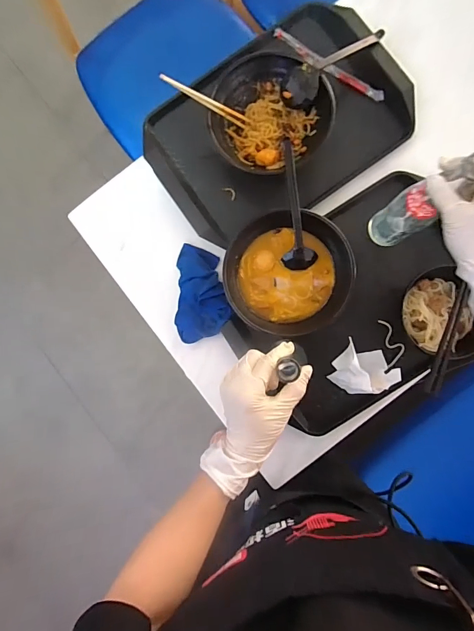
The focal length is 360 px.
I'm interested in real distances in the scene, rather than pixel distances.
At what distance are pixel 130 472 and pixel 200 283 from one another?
109.2 cm

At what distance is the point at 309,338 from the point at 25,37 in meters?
1.537

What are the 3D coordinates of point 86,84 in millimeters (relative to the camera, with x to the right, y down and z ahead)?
(-414, -637, 985)

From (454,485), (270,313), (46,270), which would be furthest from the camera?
(46,270)

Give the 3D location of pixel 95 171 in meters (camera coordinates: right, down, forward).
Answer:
(-0.592, -0.603, 1.500)

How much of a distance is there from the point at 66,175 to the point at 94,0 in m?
0.756

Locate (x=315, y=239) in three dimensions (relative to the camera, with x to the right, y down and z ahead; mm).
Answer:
(124, -122, 570)

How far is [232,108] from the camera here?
588mm

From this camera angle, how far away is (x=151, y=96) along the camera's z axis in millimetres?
1034

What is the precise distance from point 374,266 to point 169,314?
0.355 metres

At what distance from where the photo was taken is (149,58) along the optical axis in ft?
3.315

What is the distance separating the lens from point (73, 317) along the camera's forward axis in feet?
4.326

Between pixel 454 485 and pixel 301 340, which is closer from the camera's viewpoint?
pixel 301 340

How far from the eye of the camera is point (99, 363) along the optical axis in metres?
1.319

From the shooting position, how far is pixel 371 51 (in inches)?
23.23

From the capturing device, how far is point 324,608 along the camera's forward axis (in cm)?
22.8

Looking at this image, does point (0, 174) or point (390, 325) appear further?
point (0, 174)

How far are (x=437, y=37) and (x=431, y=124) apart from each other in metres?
0.156

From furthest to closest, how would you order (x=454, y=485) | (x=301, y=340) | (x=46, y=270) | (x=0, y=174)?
(x=0, y=174) → (x=46, y=270) → (x=454, y=485) → (x=301, y=340)

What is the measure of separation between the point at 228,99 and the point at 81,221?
1.044 ft

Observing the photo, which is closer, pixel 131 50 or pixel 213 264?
pixel 213 264

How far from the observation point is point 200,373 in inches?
23.93

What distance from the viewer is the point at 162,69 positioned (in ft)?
3.368
